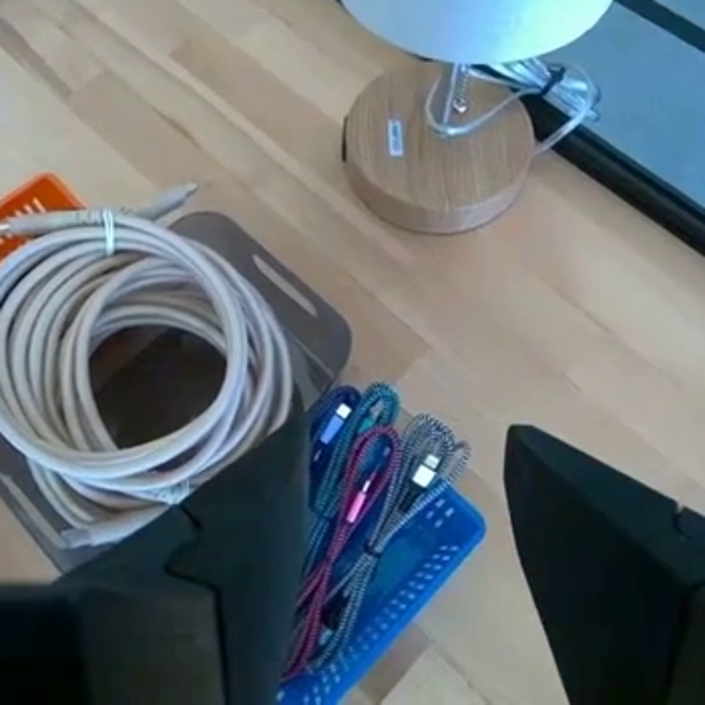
the blue basket at 442,533 left or right of hand:
right
viewer distance to the blue basket at 442,533:
37.5 centimeters
vertical aim offset for the blue basket at 442,533, gripper frame:
down: 18.0 centimeters
